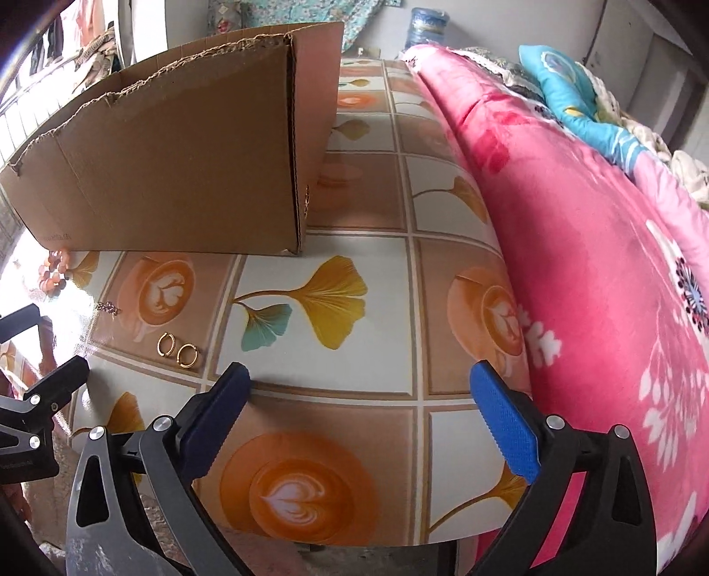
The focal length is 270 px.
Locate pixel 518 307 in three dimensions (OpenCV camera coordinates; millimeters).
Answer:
(126, 14, 195)

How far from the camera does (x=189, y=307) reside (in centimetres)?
12.7

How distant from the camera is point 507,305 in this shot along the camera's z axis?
5.79 inches

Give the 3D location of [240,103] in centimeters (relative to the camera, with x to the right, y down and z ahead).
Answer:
(-4.3, -6.6, 7.2)

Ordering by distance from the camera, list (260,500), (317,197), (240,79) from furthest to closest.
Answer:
(317,197) > (260,500) > (240,79)

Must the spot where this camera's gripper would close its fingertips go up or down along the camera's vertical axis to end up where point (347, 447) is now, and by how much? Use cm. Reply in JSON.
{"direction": "down", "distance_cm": 2.9}

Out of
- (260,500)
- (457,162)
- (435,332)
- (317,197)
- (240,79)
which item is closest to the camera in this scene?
(240,79)

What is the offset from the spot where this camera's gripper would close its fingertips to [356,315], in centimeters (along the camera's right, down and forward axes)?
(-0.4, -2.4, 0.4)

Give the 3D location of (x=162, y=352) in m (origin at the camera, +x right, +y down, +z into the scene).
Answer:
(-0.105, 0.032, 0.111)

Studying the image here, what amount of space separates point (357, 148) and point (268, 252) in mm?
134

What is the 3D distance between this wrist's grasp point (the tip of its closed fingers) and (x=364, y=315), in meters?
0.03

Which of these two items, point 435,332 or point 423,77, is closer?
point 435,332

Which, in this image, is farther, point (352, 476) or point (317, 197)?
point (317, 197)

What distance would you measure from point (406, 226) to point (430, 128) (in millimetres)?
165

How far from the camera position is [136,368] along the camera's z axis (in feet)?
0.34

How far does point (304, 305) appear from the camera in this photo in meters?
0.14

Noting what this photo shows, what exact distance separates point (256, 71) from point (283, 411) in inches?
5.21

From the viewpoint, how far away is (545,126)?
0.27m

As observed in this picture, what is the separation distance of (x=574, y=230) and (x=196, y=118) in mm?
247

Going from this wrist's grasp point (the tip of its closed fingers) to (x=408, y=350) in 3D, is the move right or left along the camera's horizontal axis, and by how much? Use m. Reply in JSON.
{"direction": "right", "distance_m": 0.021}

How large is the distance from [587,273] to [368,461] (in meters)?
0.19

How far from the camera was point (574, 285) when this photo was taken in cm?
15.4

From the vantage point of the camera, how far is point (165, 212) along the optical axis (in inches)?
4.49

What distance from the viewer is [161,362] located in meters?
0.11

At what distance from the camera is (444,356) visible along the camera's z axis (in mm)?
124

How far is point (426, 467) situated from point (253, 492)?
0.248ft

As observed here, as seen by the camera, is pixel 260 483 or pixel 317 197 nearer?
pixel 260 483
